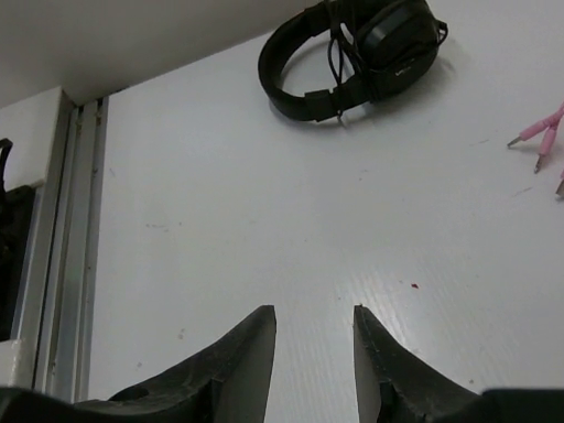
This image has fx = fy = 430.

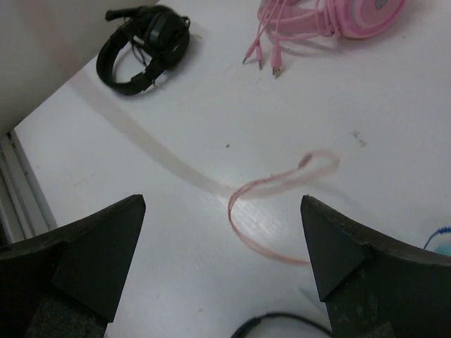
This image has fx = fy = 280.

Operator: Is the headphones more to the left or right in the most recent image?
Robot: Left.
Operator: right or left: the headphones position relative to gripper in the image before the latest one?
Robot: Right.
